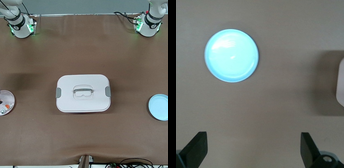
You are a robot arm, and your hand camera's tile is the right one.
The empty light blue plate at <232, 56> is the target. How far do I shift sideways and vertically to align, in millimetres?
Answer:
104 mm left, 117 mm up.
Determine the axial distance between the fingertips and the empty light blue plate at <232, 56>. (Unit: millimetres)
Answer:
Around 416 mm.
